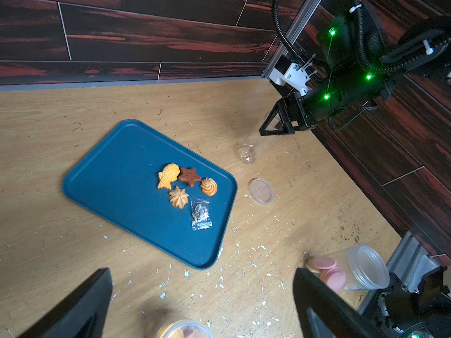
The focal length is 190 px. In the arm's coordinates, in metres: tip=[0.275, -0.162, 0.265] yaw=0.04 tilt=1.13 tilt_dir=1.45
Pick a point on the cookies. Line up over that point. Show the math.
Cookies: pixel (189, 176)
Where the gripper would land: (145, 306)
Error right in the image ≈ 0.057 m
Error up in the image ≈ 0.222 m
Image right, in the arm's axes = (cos(yaw), sin(yaw)) = (cos(0.04), sin(0.04)) = (0.999, 0.040)
Image up, in the arm's axes = (-sin(yaw), cos(yaw)) = (-0.040, 0.999)
Move = error right × image right + error up × image up = 0.057 × (0.999, 0.040) + 0.222 × (-0.040, 0.999) = (0.048, 0.224) m
New position = tip + move = (0.275, -0.162) + (0.048, 0.224) = (0.323, 0.062) m
Distance to move = √(0.048² + 0.224²) = 0.229 m
Already lined up (within 0.02 m)? 0.229 ≥ 0.02, so no
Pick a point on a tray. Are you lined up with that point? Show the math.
Tray: pixel (120, 175)
Where the gripper would land: (145, 306)
Error right in the image ≈ -0.083 m
Error up in the image ≈ 0.204 m
Image right, in the arm's axes = (cos(yaw), sin(yaw)) = (cos(0.04), sin(0.04)) = (0.999, 0.040)
Image up, in the arm's axes = (-sin(yaw), cos(yaw)) = (-0.040, 0.999)
Move = error right × image right + error up × image up = -0.083 × (0.999, 0.040) + 0.204 × (-0.040, 0.999) = (-0.091, 0.200) m
New position = tip + move = (0.275, -0.162) + (-0.091, 0.200) = (0.184, 0.038) m
Distance to move = √((-0.091)² + 0.200²) = 0.220 m
Lined up (within 0.02 m)? 0.220 ≥ 0.02, so no
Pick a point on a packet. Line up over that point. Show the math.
Packet: pixel (201, 213)
Where the gripper would land: (145, 306)
Error right in the image ≈ 0.085 m
Error up in the image ≈ 0.147 m
Image right, in the arm's axes = (cos(yaw), sin(yaw)) = (cos(0.04), sin(0.04)) = (0.999, 0.040)
Image up, in the arm's axes = (-sin(yaw), cos(yaw)) = (-0.040, 0.999)
Move = error right × image right + error up × image up = 0.085 × (0.999, 0.040) + 0.147 × (-0.040, 0.999) = (0.079, 0.150) m
New position = tip + move = (0.275, -0.162) + (0.079, 0.150) = (0.354, -0.012) m
Distance to move = √(0.079² + 0.150²) = 0.170 m
Already lined up (within 0.02 m)? 0.170 ≥ 0.02, so no
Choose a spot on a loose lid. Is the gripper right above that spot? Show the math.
Loose lid: pixel (261, 191)
Where the gripper would land: (145, 306)
Error right in the image ≈ 0.255 m
Error up in the image ≈ 0.235 m
Image right, in the arm's axes = (cos(yaw), sin(yaw)) = (cos(0.04), sin(0.04)) = (0.999, 0.040)
Image up, in the arm's axes = (-sin(yaw), cos(yaw)) = (-0.040, 0.999)
Move = error right × image right + error up × image up = 0.255 × (0.999, 0.040) + 0.235 × (-0.040, 0.999) = (0.245, 0.245) m
New position = tip + move = (0.275, -0.162) + (0.245, 0.245) = (0.520, 0.083) m
Distance to move = √(0.245² + 0.245²) = 0.346 m
Lined up (within 0.02 m)? 0.346 ≥ 0.02, so no
